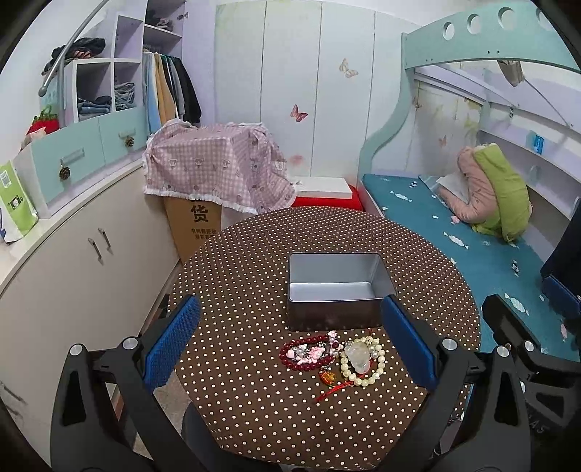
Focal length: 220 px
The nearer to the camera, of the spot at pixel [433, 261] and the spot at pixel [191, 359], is the spot at pixel [191, 359].
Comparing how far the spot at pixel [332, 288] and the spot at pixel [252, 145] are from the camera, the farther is the spot at pixel [252, 145].
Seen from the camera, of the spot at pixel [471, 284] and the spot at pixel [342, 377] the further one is the spot at pixel [471, 284].
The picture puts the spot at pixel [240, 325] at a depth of 30.0 centimetres.
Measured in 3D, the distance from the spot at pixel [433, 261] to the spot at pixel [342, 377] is 32.7 centimetres.
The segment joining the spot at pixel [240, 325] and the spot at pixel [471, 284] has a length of 93.8 centimetres.
